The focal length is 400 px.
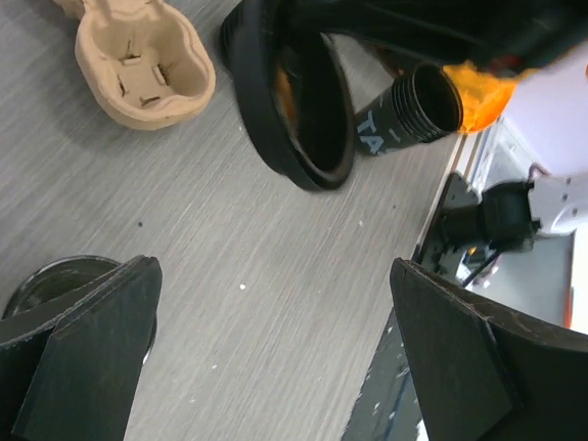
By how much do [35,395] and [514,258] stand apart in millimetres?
760

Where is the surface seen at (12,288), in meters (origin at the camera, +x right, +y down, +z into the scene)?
(-0.218, 0.052, 0.303)

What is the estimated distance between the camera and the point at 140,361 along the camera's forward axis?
128 mm

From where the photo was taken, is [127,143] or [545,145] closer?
[127,143]

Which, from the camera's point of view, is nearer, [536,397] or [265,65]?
[536,397]

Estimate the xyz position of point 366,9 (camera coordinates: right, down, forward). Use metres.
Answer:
(0.027, -0.078, 0.148)

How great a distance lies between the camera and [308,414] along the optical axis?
0.424 meters

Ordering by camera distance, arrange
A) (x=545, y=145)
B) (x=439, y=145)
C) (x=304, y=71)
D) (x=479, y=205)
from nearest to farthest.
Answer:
(x=304, y=71), (x=479, y=205), (x=439, y=145), (x=545, y=145)

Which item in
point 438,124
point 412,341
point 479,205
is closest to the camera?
point 412,341

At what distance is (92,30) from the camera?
0.316 meters

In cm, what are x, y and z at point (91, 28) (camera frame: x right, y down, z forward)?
(-16.3, -15.4, 31.3)

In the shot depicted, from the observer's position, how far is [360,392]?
46.8 centimetres

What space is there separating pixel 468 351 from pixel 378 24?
0.412ft

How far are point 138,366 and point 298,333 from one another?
12.72 inches

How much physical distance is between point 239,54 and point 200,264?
28.3 cm

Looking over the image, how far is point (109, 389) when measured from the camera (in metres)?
0.105

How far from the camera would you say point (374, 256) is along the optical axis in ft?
1.711

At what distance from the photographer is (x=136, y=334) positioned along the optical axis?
0.123 metres

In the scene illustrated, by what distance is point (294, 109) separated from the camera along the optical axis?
0.187 meters

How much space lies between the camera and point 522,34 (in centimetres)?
13.1

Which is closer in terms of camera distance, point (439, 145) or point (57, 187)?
point (57, 187)

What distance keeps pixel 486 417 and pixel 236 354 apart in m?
0.337

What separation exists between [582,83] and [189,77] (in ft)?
2.130
